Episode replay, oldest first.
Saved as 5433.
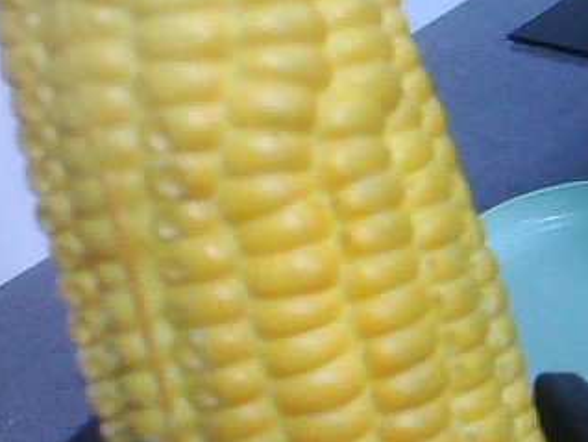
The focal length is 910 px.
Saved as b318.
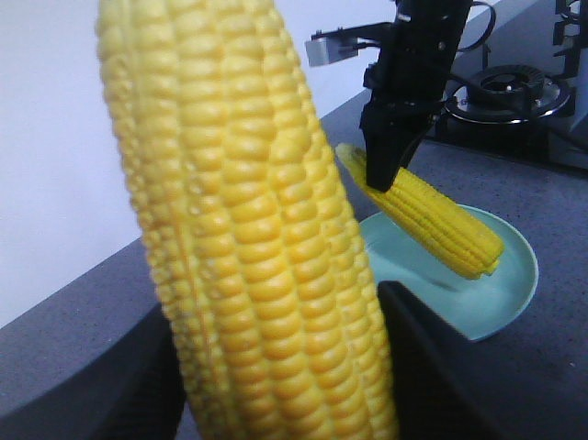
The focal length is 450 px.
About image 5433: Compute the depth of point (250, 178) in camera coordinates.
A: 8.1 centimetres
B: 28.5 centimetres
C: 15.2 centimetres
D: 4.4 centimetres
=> A
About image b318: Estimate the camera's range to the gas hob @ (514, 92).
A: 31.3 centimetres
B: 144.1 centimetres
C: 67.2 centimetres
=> C
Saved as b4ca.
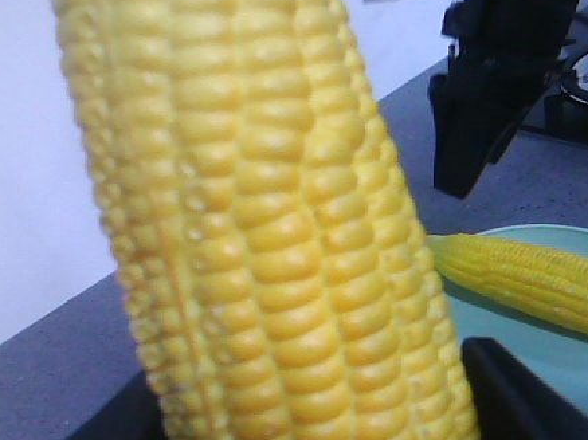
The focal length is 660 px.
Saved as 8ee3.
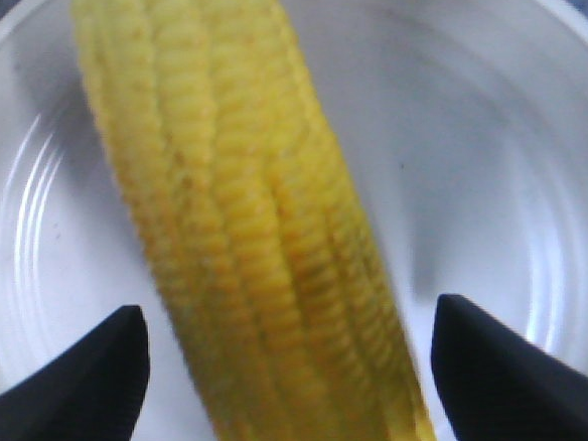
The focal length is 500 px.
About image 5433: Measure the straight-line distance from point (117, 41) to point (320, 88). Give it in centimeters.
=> 1.9 centimetres
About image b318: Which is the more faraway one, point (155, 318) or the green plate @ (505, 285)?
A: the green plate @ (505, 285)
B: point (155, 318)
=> A
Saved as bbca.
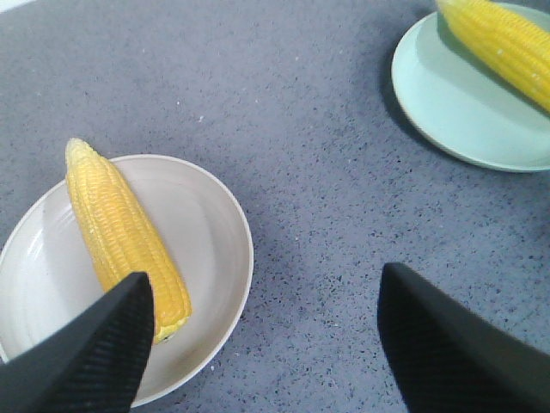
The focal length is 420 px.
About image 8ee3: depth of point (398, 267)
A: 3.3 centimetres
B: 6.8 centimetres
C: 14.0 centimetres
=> C
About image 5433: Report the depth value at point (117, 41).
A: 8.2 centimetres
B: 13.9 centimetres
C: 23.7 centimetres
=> A
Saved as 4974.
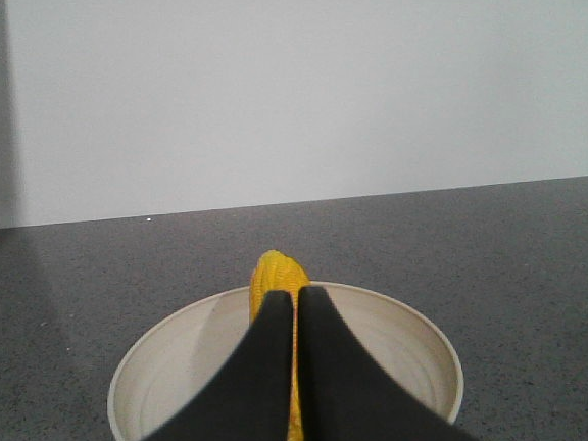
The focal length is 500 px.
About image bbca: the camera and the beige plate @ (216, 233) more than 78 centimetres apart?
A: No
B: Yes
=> A
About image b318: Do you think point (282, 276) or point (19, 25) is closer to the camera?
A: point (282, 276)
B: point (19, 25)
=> A
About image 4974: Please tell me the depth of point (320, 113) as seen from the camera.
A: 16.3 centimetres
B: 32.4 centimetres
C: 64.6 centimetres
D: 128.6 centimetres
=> C
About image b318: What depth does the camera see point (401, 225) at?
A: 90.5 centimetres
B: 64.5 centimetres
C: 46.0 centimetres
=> C
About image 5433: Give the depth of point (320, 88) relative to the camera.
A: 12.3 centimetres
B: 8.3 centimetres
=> B
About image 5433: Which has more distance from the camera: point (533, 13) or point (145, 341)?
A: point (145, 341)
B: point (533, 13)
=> B
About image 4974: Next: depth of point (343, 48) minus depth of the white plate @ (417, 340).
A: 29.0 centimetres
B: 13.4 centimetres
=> A
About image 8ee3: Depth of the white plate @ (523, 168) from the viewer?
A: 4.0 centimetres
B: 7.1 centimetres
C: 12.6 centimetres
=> C
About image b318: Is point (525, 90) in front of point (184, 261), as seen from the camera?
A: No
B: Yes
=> A
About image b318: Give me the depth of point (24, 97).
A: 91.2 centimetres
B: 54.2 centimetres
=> B
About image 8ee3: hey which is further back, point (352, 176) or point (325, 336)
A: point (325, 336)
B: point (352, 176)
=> B
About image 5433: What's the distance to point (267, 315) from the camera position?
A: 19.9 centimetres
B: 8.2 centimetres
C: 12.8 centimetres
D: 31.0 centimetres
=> B
